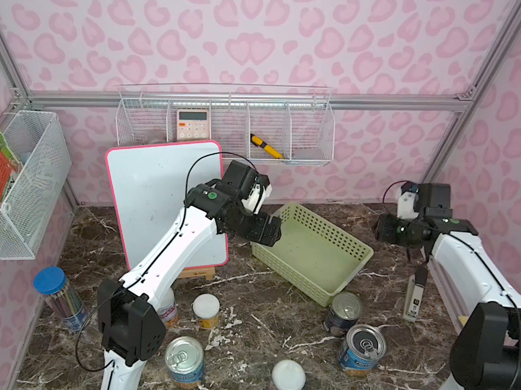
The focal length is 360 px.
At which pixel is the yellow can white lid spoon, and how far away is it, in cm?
(287, 376), 73.3 cm
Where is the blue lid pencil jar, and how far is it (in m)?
(51, 283), 0.800 m
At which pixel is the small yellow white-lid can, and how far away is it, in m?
(206, 307), 0.907 m
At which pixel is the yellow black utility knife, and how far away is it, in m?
(258, 141), 1.003 m
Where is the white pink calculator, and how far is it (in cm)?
(191, 124), 97.0 cm
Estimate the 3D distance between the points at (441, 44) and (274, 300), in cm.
77.0
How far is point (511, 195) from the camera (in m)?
0.876
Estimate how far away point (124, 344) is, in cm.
55.5
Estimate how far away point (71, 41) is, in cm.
87.2
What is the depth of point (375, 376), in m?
0.862
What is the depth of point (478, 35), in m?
0.864
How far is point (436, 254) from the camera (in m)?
0.636
